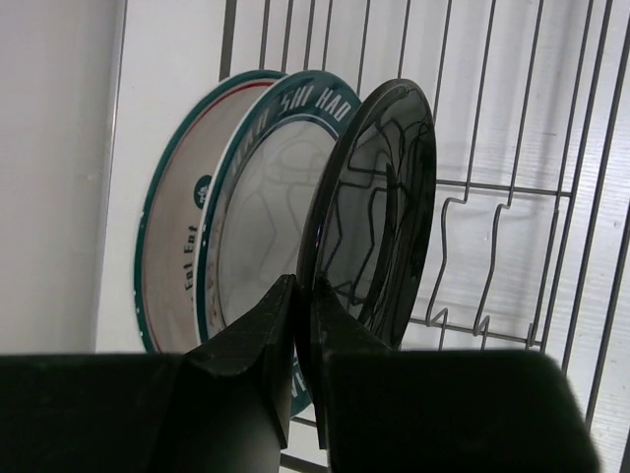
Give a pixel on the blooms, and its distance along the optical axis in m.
No blooms in view, so I can't say.
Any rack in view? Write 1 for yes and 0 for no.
1
